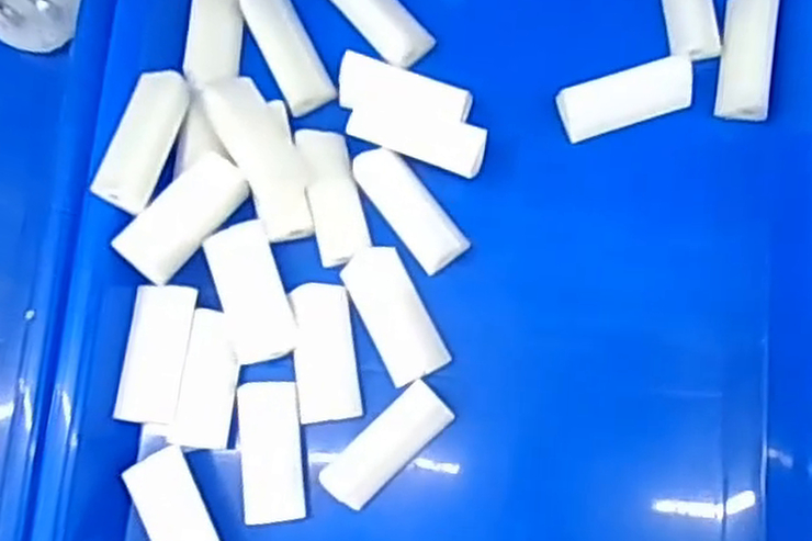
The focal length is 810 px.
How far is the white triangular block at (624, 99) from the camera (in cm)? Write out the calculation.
Edges: (560, 119), (693, 78)
Physical span ≈ 4.9 cm
Span in the image = √((693 − 560)² + (119 − 78)²) = 139 px
Depth = focal length × physical span / span in the image = 810 × 4.9 / 139 = 28.6 cm
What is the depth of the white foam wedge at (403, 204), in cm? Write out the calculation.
Edges: (362, 152), (450, 264)
Physical span ≈ 4.9 cm
Span in the image = √((450 − 362)² + (264 − 152)²) = 142 px
Depth = focal length × physical span / span in the image = 810 × 4.9 / 142 = 28.0 cm
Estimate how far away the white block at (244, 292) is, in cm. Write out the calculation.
Edges: (231, 226), (273, 360)
Physical span ≈ 4.7 cm
Span in the image = √((273 − 231)² + (360 − 226)²) = 140 px
Depth = focal length × physical span / span in the image = 810 × 4.7 / 140 = 27.2 cm
